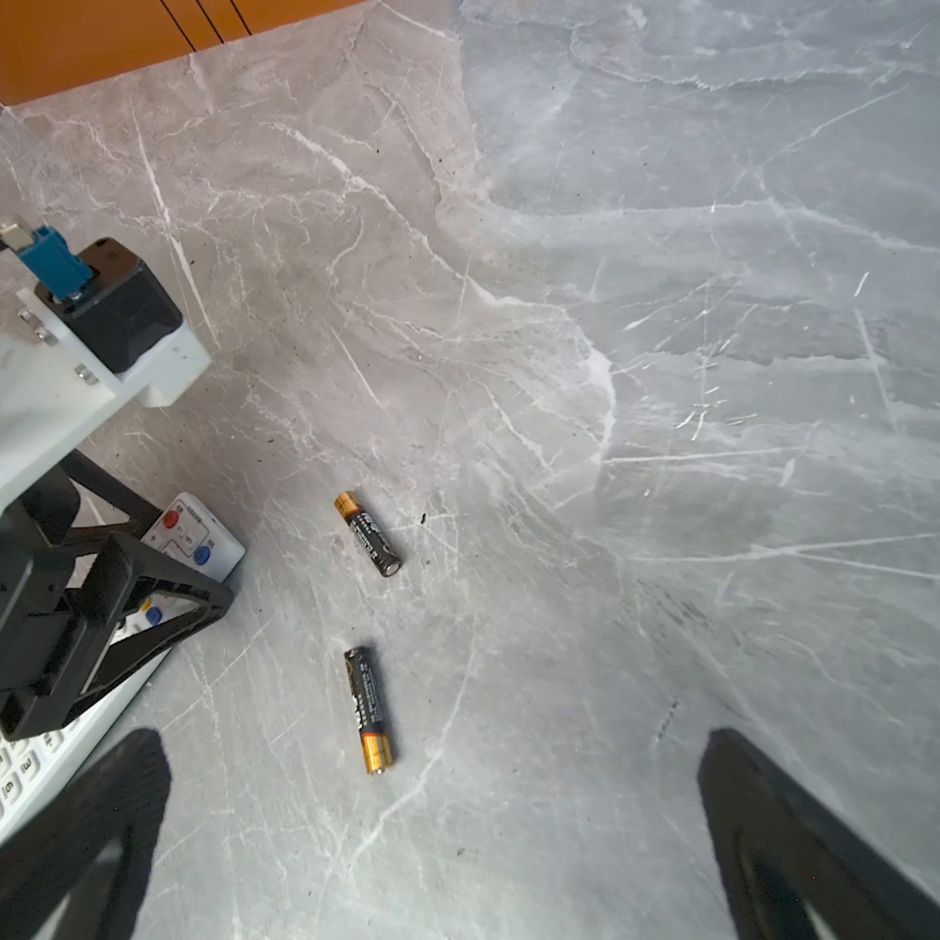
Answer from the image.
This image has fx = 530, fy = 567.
Which way, left or right in the camera's view, would the battery seen at (361,670) move if kicked on the side turned away from the remote?
Answer: left
Want the remote closer to the image centre? Push it from which side, right or left?
Answer: left
